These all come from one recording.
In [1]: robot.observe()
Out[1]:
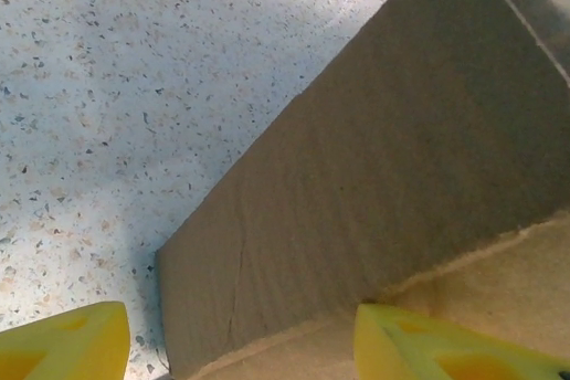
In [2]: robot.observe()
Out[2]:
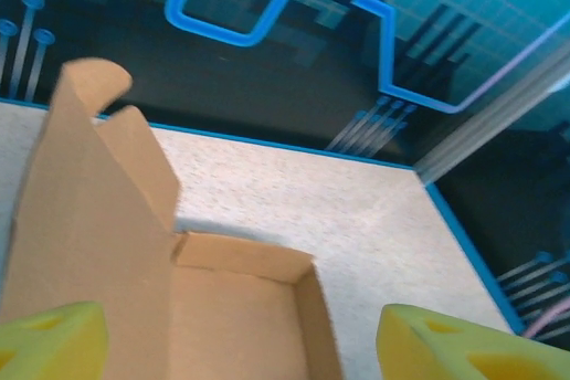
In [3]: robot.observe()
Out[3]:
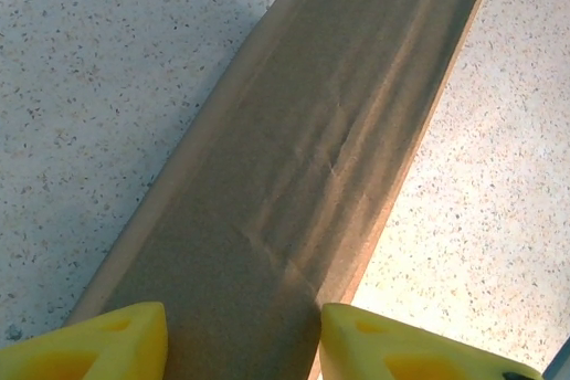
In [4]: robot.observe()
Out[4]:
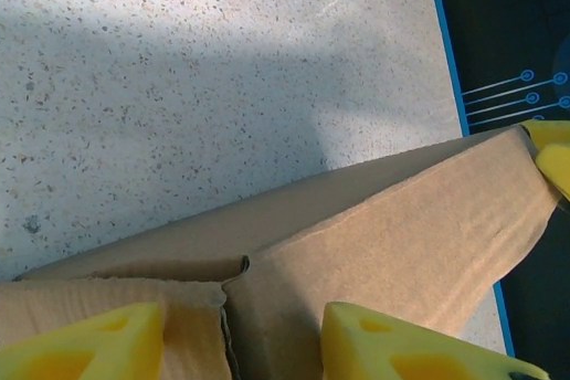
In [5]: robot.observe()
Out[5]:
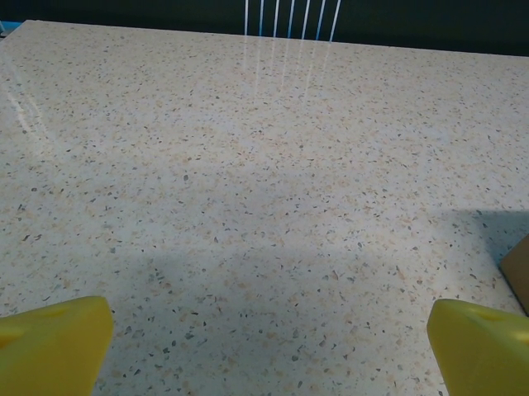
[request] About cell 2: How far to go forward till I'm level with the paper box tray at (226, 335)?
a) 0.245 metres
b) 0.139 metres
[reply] a
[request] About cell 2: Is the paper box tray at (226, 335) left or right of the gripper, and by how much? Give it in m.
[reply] left 0.015 metres
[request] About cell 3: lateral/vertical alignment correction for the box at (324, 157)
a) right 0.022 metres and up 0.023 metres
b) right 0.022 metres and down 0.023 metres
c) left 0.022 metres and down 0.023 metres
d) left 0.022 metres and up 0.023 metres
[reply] a
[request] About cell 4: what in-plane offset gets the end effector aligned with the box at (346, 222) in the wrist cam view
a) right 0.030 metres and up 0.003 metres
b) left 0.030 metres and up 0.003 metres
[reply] a
